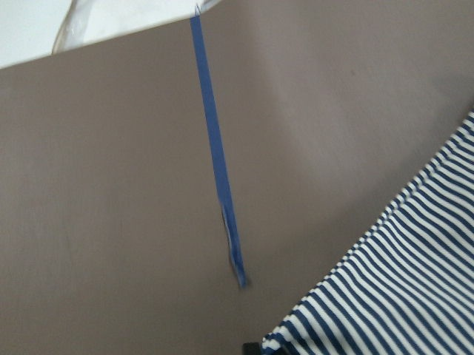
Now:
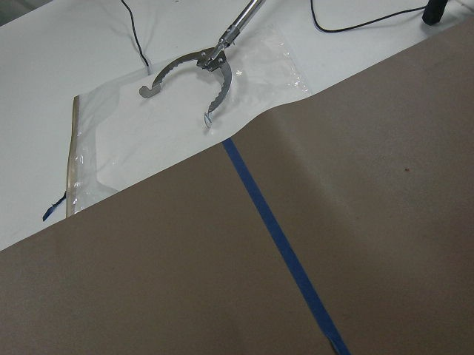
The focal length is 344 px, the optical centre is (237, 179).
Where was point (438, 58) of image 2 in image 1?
out of view
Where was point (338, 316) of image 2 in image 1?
[243, 212]
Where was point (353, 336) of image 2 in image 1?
[250, 232]
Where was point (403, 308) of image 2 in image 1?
[305, 218]
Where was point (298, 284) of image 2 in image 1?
[217, 178]
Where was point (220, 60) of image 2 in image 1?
out of view
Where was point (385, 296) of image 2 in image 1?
[293, 204]
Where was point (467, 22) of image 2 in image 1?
out of view
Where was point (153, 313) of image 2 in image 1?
[80, 176]
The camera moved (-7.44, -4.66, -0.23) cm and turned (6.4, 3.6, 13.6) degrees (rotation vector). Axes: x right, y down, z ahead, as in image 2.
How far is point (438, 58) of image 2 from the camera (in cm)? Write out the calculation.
Match in image 1: out of view, so can't triangulate
Depth by eye ~ 33.5 cm
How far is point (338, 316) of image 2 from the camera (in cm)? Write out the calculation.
Match in image 1: (243, 212)
Lens distortion: small
Without the rotation = (243, 212) rotated by (-6.4, -3.6, -13.6) degrees = (234, 251)
Disparity in x = 234 - 338 = -104 px
Pixels from centre = 234 - 237 = -3 px
Depth = (focal length * move right - pixels from centre * move ahead) / disparity = (344 * (-7.44) - (-3) * (-0.23)) / (-104) = (-2559.36 - 0.69) / (-104) = -2560.05 / (-104) = 24.6 cm
